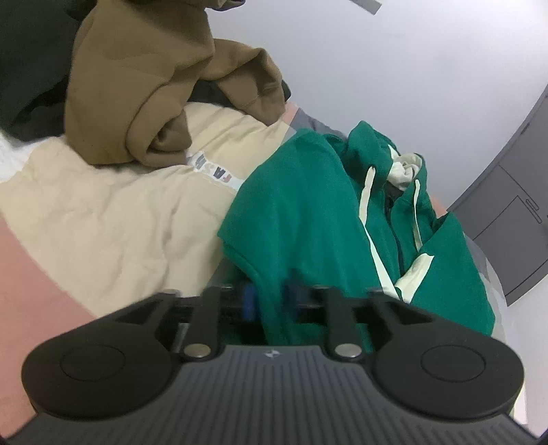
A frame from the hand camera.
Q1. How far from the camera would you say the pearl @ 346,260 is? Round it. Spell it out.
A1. Not in this picture.

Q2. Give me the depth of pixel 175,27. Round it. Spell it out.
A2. Twenty-six centimetres.

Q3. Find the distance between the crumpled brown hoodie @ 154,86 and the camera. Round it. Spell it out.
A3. Twenty-three centimetres.

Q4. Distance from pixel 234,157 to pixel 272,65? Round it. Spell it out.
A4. Twenty-two centimetres.

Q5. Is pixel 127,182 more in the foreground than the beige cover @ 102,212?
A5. No.

